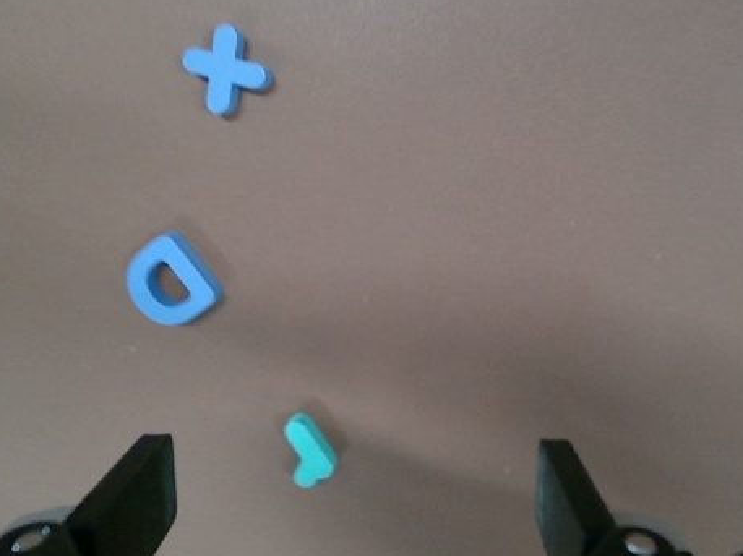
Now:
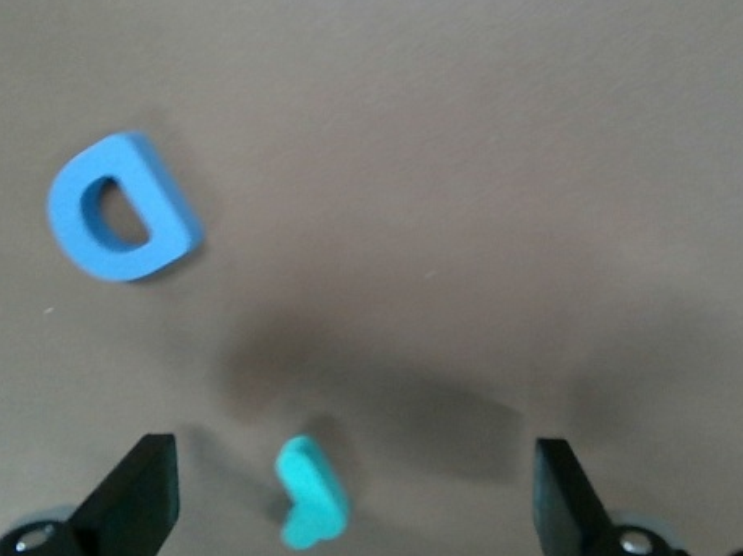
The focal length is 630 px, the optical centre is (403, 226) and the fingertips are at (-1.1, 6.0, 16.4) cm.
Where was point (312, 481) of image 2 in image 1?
[309, 442]
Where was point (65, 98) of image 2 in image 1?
[129, 214]
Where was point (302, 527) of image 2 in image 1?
[306, 472]
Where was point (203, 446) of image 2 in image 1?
[237, 423]
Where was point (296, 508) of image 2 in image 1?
[300, 459]
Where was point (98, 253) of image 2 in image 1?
[159, 308]
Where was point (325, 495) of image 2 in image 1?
[319, 450]
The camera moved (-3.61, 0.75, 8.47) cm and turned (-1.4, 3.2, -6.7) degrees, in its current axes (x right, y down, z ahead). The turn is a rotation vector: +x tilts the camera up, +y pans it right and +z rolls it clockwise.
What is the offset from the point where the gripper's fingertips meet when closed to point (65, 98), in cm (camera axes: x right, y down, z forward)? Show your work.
Match in image 1: (129, 214)
Lens distortion: small
Corrected for the turn = (129, 214) rotated by (1.4, -3.2, 6.7) degrees = (90, 163)
Shift in y = 163 − 98 = 65 px
Pixels from centre = 163 − 226 = -63 px
Depth = (focal length × move down − pixels from centre × move ahead) ÷ shift = (630 × 0.75 − (-63) × 8.47) ÷ 65 = (472.5 − (-533.61)) ÷ 65 = 1006.11 ÷ 65 = 15.5 cm
Right of the camera = (x − centre x) × depth ÷ focal length = (65 − 403) × 15.5 ÷ 630 = -8.3 cm
Down from the camera = (y − centre y) × depth ÷ focal length = (98 − 226) × 15.5 ÷ 630 = -3.1 cm
Offset = (right, down, depth) − fingertips = (-8.3, -3.1, 15.5) − (-1.1, 6.0, 16.4) = (-7.2, -9.1, -0.9) cm
Between the fingers? no
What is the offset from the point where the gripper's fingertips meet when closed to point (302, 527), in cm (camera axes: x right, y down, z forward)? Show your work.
Match in image 1: (306, 472)
Lens distortion: small
Corrected for the turn = (306, 472) rotated by (1.4, -3.2, 6.7) degrees = (243, 442)
Shift in y = 442 − 527 = -85 px
Pixels from centre = 442 − 226 = 216 px
Depth = (focal length × move down − pixels from centre × move ahead) ÷ shift = (630 × 0.75 − 216 × 8.47) ÷ (-85) = (472.5 − 1829.52) ÷ (-85) = -1357.02 ÷ (-85) = 16.0 cm
Right of the camera = (x − centre x) × depth ÷ focal length = (302 − 403) × 16.0 ÷ 630 = -2.6 cm
Down from the camera = (y − centre y) × depth ÷ focal length = (527 − 226) × 16.0 ÷ 630 = 7.6 cm
Offset = (right, down, depth) − fingertips = (-2.6, 7.6, 16.0) − (-1.1, 6.0, 16.4) = (-1.5, 1.6, -0.4) cm
Between the fingers? maybe
